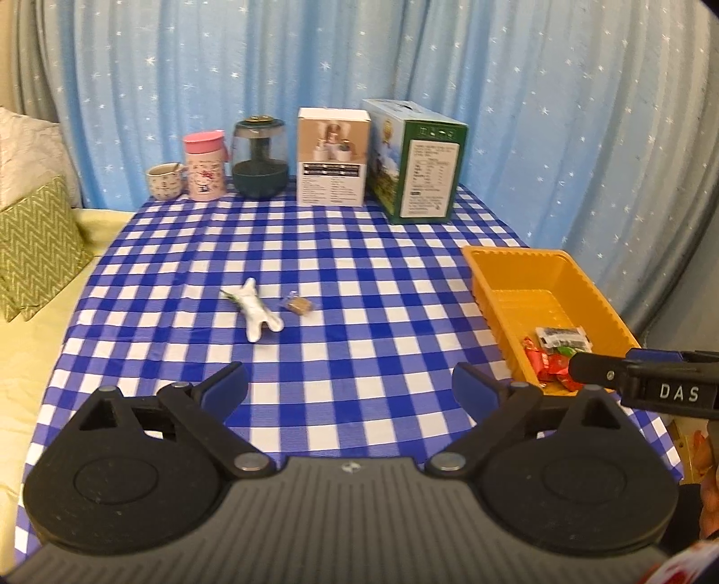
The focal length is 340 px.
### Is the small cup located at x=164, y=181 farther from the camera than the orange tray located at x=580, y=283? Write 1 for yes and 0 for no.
1

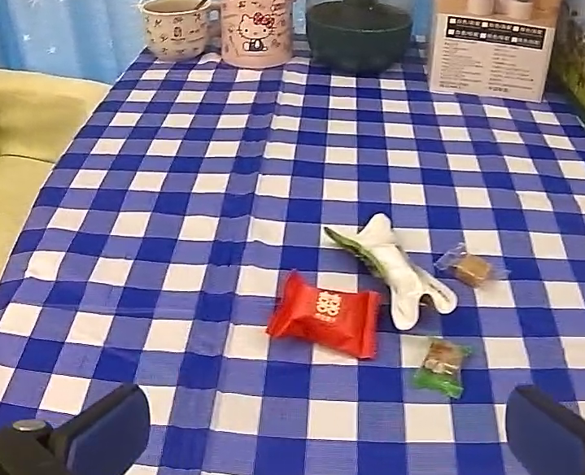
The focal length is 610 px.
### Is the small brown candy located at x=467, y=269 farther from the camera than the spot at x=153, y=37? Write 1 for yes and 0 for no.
0

